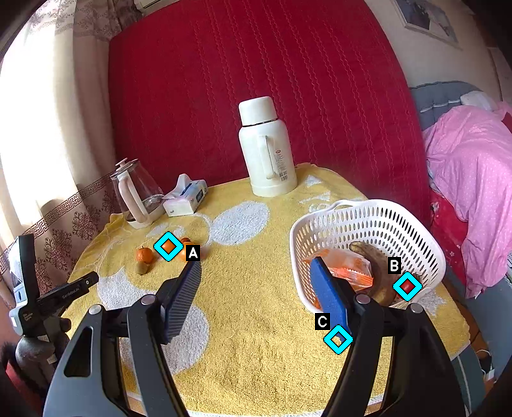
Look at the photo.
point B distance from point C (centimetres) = 9.6
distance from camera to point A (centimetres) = 36.7
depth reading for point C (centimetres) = 16.4
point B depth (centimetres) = 15.4
